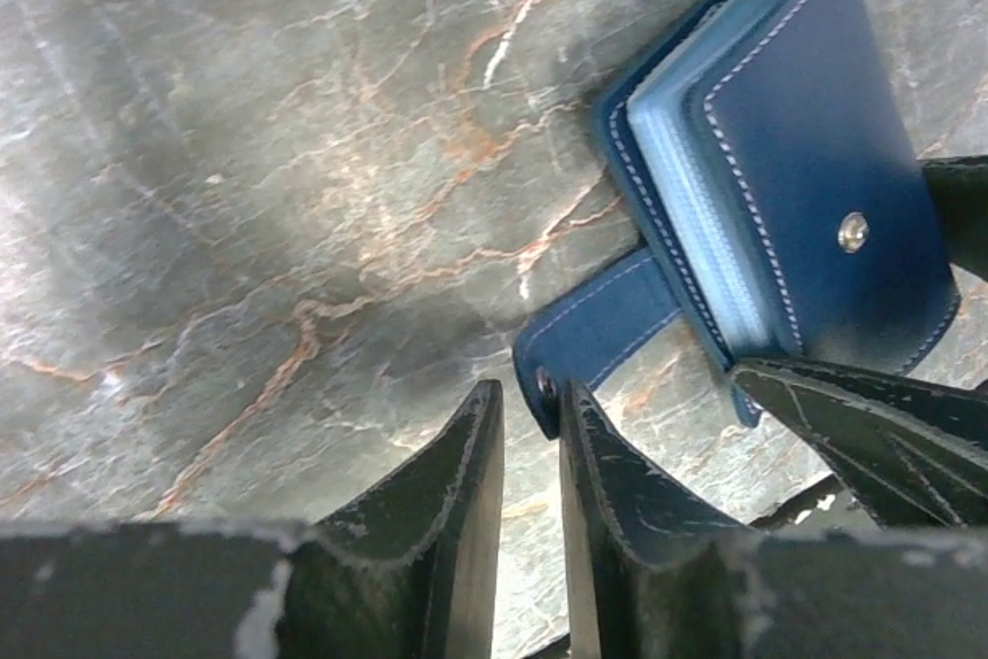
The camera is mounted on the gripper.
Question: If I wanted my jaws lined up with the navy card holder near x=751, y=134, how far would I slide sideways? Answer in cm. Round it. Just the number. Use signs: + is right.
Answer: 4

Question: Forward gap along the gripper's pointing direction between gripper tips and the navy card holder? Answer in cm. Round it. Just the number.
Answer: 3

